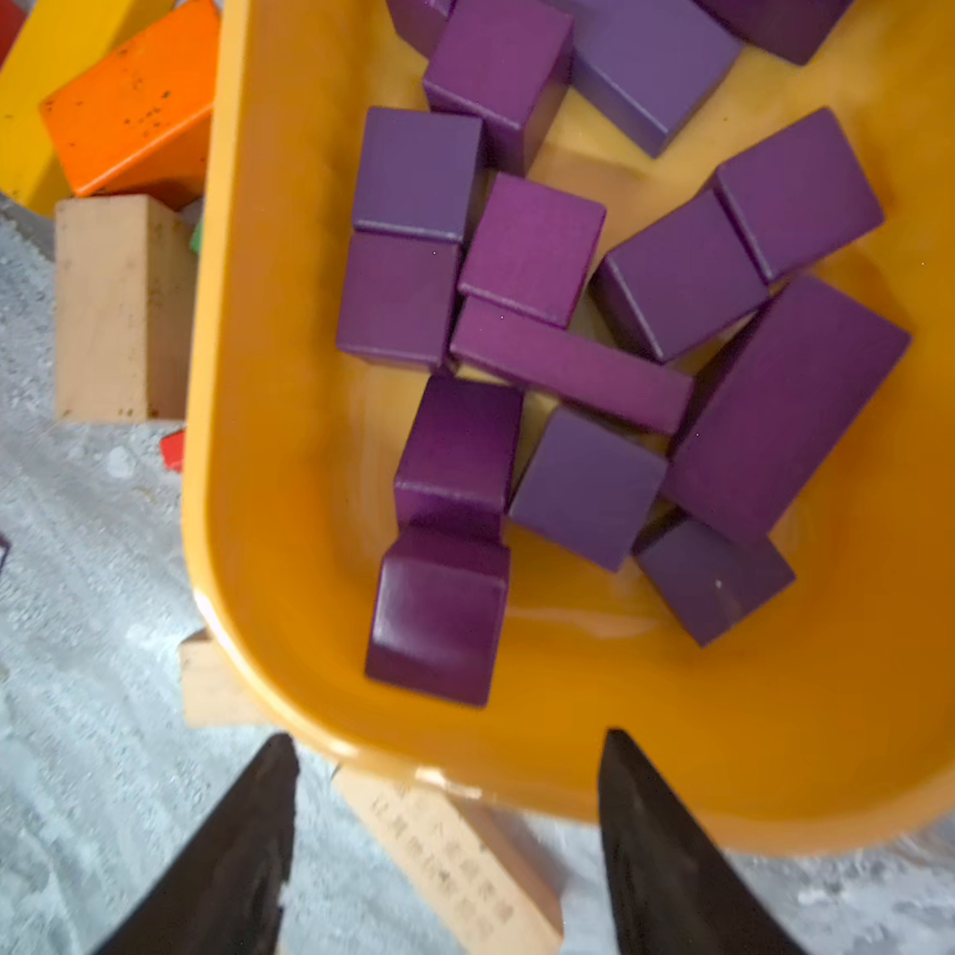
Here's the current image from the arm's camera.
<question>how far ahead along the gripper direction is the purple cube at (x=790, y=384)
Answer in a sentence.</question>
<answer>The purple cube at (x=790, y=384) is 6.1 centimeters ahead.</answer>
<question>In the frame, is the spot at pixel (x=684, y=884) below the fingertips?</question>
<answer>Yes.</answer>
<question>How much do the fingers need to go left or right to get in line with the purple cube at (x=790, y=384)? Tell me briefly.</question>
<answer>Estimate: 8.1 centimeters right.</answer>
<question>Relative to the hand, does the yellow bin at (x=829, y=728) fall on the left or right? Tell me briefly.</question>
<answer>Right, I think.</answer>
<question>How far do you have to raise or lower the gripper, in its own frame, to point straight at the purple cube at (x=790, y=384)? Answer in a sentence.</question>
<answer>You need 4.1 centimeters up.</answer>
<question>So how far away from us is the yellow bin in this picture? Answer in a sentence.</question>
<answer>That's 11.7 centimeters.</answer>
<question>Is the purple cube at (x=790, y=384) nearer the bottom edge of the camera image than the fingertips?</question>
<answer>No.</answer>
